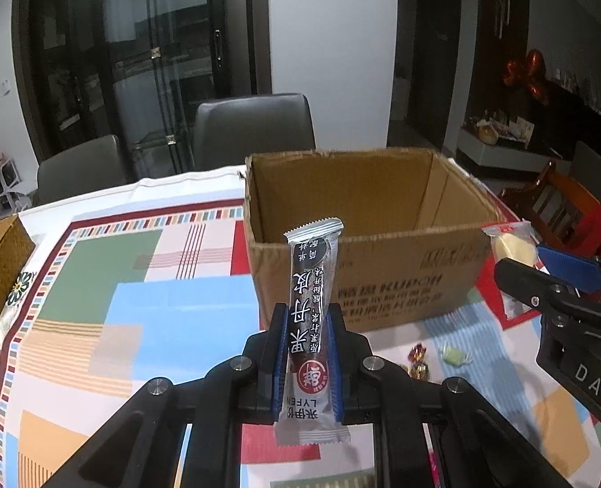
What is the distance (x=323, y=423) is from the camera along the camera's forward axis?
90 mm

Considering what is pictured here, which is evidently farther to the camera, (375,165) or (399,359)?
(375,165)

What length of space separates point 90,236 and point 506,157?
2.647m

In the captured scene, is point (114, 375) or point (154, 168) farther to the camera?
point (154, 168)

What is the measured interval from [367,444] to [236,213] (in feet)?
1.308

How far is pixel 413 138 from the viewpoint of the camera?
274.5 cm

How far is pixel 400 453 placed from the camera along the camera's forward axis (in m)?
0.044

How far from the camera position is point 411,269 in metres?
0.215

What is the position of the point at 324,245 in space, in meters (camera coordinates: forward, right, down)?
(0.127, 0.011, 0.001)

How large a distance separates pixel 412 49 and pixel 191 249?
3.575 meters

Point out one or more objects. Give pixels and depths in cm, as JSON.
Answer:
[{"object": "long dark snack bar", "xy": [312, 295], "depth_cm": 11.6}, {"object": "open cardboard box", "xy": [372, 286], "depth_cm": 22.4}, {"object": "red-gold wrapped sweet", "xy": [417, 362], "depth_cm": 24.4}, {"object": "pale green sweet", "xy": [455, 353], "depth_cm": 24.9}, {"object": "patterned tablecloth", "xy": [131, 309], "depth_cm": 31.4}]

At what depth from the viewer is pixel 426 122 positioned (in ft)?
8.788

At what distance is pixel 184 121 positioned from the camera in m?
1.273

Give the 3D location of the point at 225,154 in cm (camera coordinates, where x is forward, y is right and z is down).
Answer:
(80.9, -23.5, -28.1)

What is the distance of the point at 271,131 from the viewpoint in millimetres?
796

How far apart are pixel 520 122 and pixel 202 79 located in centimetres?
261.7

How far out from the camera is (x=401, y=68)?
2780 millimetres

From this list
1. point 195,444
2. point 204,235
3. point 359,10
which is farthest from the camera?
point 359,10
